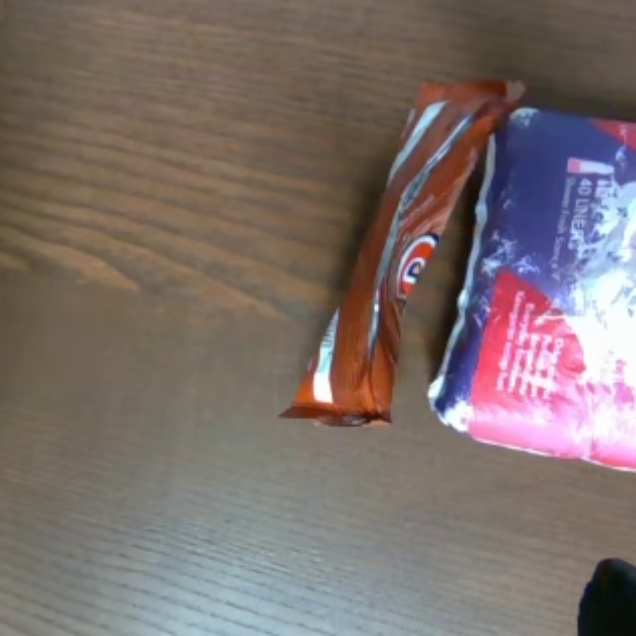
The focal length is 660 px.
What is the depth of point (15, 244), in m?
0.339
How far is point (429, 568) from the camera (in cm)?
29.9
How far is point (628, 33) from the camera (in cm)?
31.0
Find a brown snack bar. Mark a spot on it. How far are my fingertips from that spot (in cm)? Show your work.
Where the fingertips would meet: pixel (261, 595), depth ≈ 9.5 cm
Brown snack bar: pixel (401, 242), depth ≈ 28.5 cm
Ahead = object depth - fingertip depth = 28.5 - 9.5 = 19.0 cm
Right of the fingertips ≈ 5.9 cm
Down from the fingertips ≈ -8.7 cm
Straight-line distance = sqrt(ahead^2 + right^2 + down^2) = sqrt(19.0^2 + 5.9^2 + (-8.7)^2) = 21.7 cm
